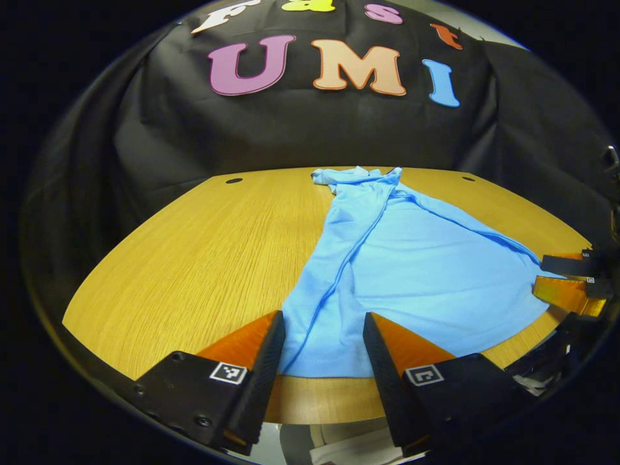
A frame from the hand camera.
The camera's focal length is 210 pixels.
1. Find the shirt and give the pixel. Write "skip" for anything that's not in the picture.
(418, 271)
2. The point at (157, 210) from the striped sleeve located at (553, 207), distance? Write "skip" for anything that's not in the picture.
skip
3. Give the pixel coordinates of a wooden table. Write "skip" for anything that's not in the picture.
(185, 258)
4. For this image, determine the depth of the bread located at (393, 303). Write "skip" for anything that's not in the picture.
skip
